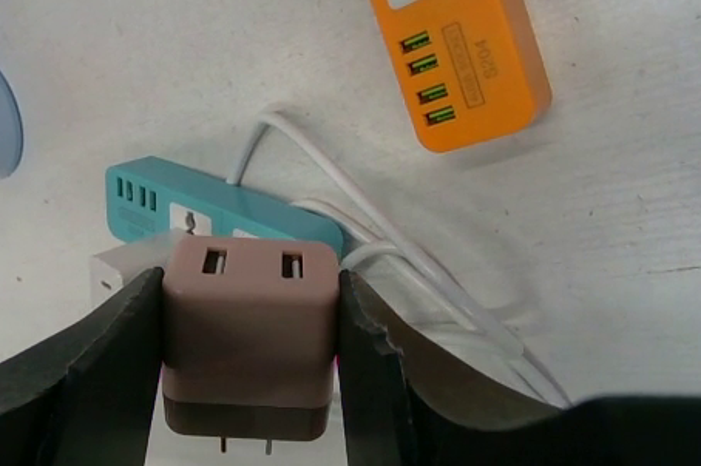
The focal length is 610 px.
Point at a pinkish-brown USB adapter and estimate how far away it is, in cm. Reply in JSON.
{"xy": [249, 301], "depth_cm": 13.2}
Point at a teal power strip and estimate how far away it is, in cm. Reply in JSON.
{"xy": [156, 195], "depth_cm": 35.7}
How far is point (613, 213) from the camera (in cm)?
24.9
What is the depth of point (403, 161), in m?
0.295
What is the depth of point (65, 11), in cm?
39.6
